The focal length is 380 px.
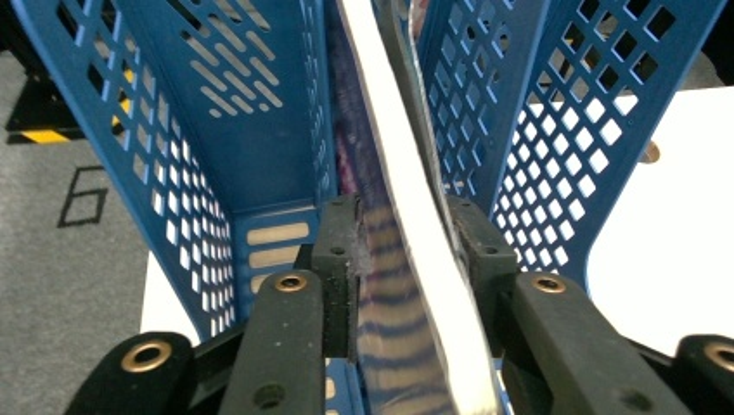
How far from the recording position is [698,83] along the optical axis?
140.6cm

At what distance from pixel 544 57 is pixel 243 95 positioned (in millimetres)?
207

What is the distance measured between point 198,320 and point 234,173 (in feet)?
0.446

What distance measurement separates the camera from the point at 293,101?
26.0 cm

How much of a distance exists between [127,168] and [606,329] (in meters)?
0.166

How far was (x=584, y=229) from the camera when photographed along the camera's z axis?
0.817 feet

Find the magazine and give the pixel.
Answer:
(407, 260)

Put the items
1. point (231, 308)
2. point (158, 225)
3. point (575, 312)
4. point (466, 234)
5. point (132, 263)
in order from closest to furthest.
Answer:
point (575, 312)
point (466, 234)
point (158, 225)
point (231, 308)
point (132, 263)

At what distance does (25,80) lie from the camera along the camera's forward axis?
129.9cm

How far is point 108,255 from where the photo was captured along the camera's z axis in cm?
100.1

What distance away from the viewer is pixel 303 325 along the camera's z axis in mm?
62

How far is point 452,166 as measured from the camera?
0.788 feet

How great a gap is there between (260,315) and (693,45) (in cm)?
21.3

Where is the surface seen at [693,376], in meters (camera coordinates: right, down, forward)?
(0.051, 0.026, 0.058)

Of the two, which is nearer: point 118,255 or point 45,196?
point 118,255

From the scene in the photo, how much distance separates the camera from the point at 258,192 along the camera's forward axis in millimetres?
341

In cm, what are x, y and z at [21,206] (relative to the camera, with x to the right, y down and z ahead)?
(-98.2, -0.3, 106.1)

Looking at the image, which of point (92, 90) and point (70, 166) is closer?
point (92, 90)
